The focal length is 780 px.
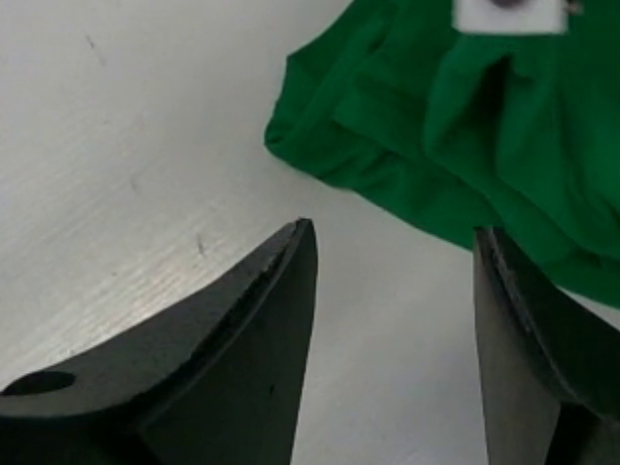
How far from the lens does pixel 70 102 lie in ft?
1.178

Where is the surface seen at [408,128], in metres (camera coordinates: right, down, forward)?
(0.042, -0.045, 0.328)

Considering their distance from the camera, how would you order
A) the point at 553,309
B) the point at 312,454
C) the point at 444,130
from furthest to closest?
the point at 312,454
the point at 444,130
the point at 553,309

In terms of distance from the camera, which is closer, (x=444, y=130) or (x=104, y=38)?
(x=444, y=130)

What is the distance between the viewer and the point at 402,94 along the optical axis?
12.78 inches

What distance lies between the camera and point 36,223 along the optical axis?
13.87 inches

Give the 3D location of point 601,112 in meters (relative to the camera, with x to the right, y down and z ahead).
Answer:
(0.125, -0.051, 0.318)

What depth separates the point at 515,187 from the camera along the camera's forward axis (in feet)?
1.020

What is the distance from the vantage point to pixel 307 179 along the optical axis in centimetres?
35.5

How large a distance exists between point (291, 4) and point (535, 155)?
14.1 cm

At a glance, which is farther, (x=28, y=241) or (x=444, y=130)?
(x=28, y=241)

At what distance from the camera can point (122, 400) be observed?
0.235 ft

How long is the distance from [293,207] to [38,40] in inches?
5.42

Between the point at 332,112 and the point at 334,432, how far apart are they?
0.444 feet

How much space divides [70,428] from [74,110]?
324 mm

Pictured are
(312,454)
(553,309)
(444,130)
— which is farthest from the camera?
(312,454)

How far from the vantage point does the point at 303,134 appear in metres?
0.338

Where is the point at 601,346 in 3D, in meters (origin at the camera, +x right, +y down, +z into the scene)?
(0.033, 0.013, 0.086)

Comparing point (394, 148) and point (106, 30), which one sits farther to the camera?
point (106, 30)

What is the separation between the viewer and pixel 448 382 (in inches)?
13.53

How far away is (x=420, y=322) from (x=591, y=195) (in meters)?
0.094

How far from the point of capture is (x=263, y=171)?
0.355 meters

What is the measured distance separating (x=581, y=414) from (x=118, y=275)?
30.3 centimetres
